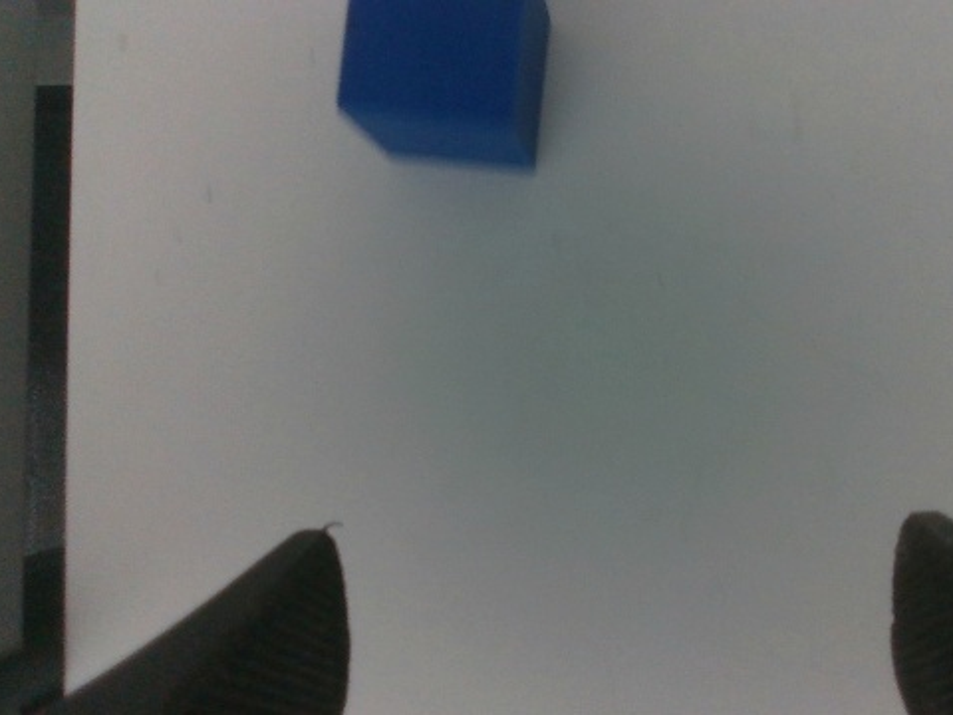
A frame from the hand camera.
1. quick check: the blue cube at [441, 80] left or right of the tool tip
left
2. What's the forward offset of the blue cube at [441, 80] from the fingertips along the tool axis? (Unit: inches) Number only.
6.2
